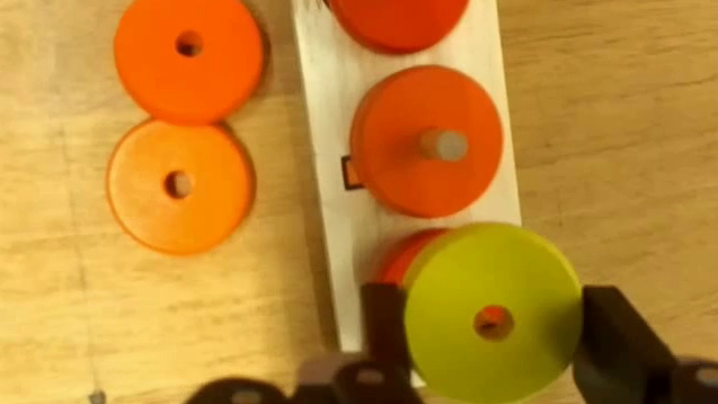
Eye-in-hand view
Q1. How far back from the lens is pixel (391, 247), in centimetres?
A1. 21.0 cm

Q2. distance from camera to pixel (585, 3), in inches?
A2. 9.4 in

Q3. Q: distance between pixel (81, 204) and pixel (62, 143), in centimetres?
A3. 1.7 cm

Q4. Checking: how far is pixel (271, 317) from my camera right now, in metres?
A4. 0.231 m

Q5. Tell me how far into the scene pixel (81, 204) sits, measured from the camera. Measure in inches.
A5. 8.7 in

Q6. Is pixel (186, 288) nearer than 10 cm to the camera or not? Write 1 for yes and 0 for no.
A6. 0

